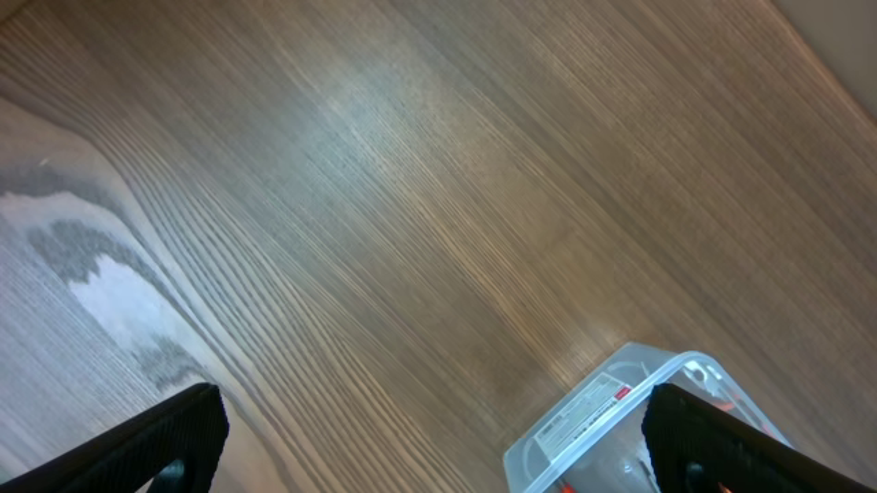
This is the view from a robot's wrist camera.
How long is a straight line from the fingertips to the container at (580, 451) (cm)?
roughly 24.8 centimeters
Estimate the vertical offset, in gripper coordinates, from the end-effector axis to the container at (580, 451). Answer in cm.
down by 18.3 centimeters
